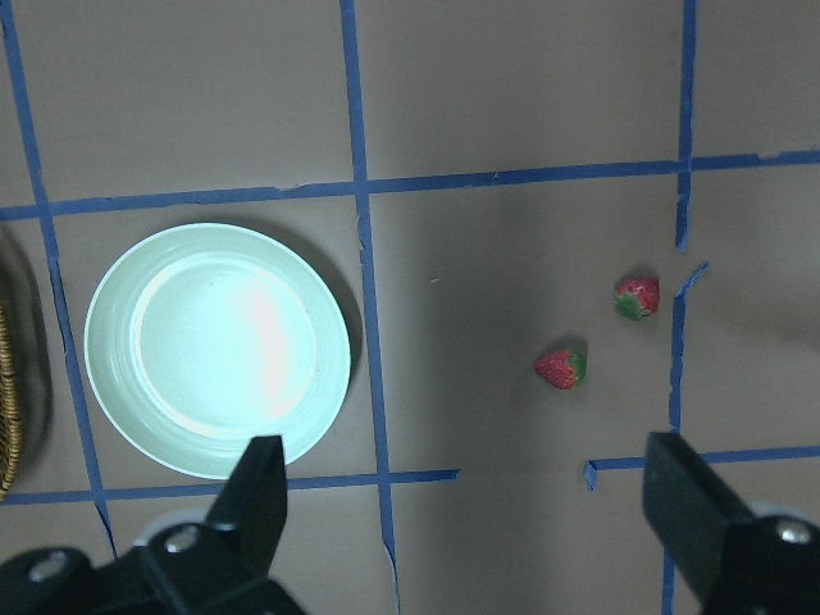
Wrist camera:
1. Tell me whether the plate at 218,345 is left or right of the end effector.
left
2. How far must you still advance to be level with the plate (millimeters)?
297 mm
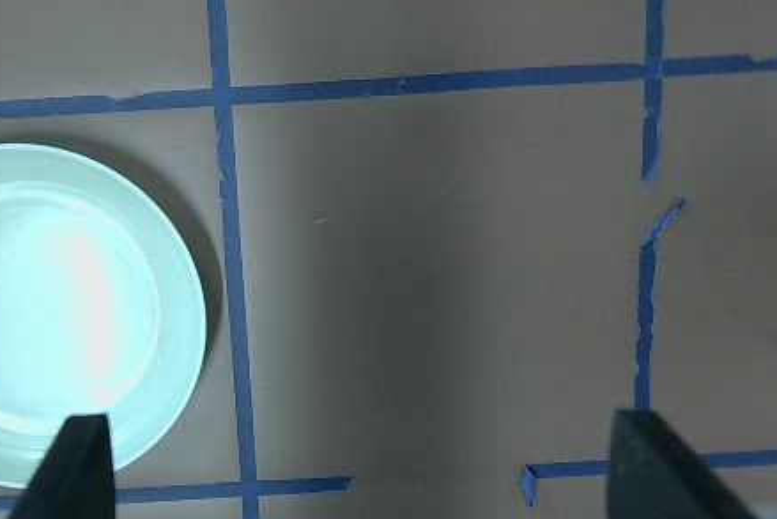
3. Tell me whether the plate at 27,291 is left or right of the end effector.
left
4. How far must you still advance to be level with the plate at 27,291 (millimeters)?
308 mm
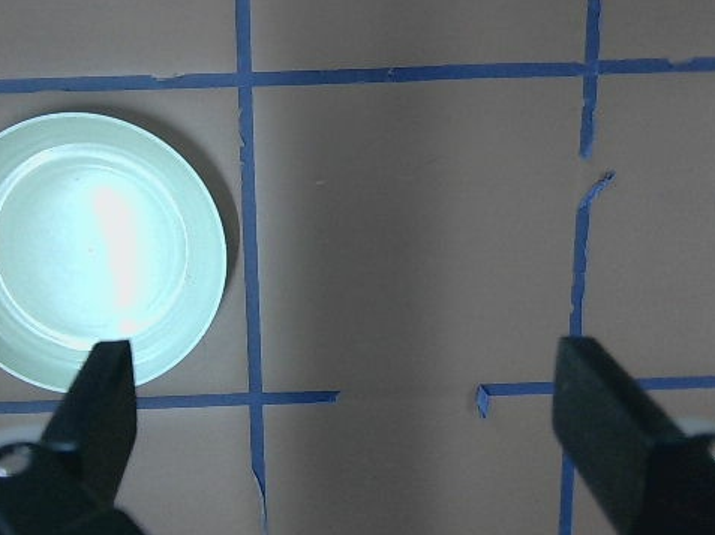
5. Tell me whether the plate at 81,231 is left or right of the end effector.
left
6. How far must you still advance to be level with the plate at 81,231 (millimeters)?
327 mm
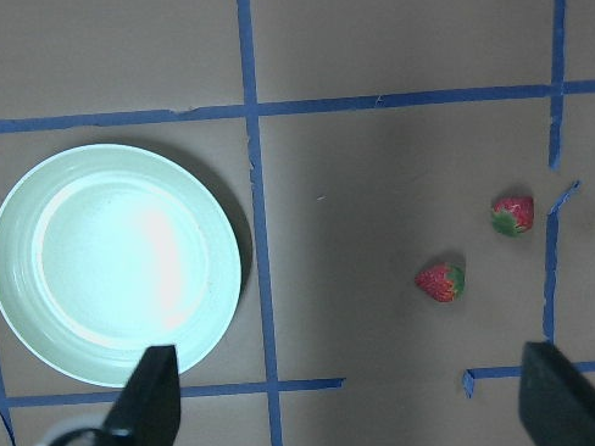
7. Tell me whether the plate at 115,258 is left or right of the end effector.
left
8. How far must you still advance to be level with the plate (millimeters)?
299 mm
